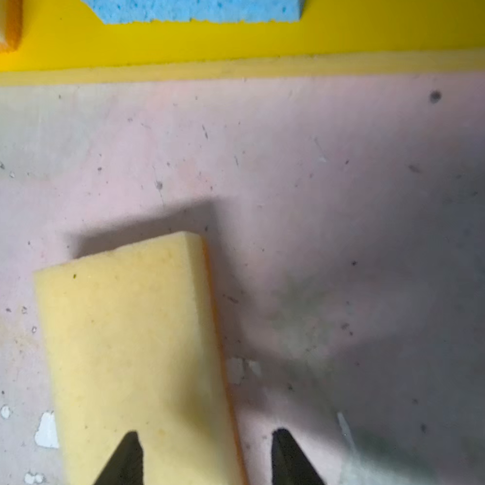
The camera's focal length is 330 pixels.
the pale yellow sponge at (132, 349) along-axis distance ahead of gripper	29 millimeters
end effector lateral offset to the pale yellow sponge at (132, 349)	23 millimeters left
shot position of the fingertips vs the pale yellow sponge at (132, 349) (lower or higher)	lower
